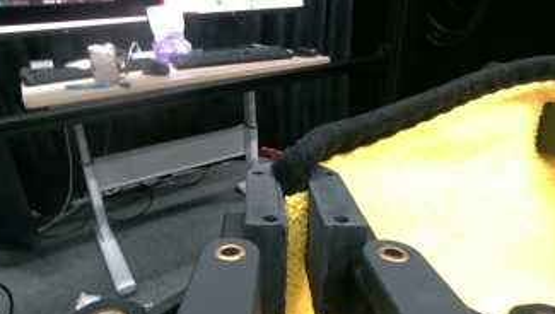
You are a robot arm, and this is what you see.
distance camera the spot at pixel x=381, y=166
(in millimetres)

The z-distance from the camera to the spot at pixel x=381, y=166 is 146 mm.

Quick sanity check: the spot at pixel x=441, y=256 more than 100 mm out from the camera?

Yes.

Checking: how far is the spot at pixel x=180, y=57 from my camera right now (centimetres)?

From the viewpoint of this photo, the spot at pixel x=180, y=57 is 131.1 cm away.

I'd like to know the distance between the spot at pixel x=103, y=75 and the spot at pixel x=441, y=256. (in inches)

Taking depth into account, the spot at pixel x=103, y=75 and the spot at pixel x=441, y=256 are 42.8 in apart.

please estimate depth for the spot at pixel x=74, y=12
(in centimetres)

The camera is separated from the spot at pixel x=74, y=12 by 124.5 cm.

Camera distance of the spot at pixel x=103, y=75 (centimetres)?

From the lens, the spot at pixel x=103, y=75 is about 104.1 cm away.

